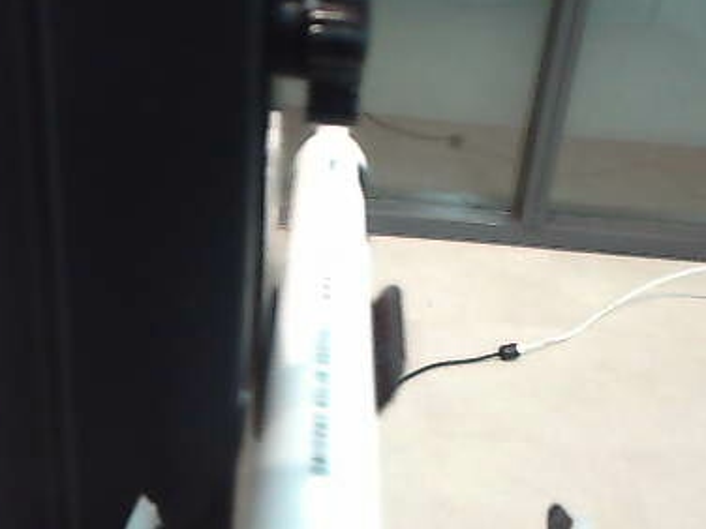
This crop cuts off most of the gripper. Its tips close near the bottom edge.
Forward distance along the approach axis, fingertips to the marker pen at pixel (318,377)?

roughly 0.016 metres

Forward distance along the approach axis, fingertips to the black upright post at pixel (104,113)?

roughly 0.016 metres

which way to nudge the arm for the black upright post at pixel (104,113), left or right

left

Tell me the up/down offset of the marker pen at pixel (318,377) relative to the end effector's line of sight in the wrist image.

0.005 metres up

wrist cam: the black upright post at pixel (104,113) above or below the jaws' center line, how far

0.042 metres up

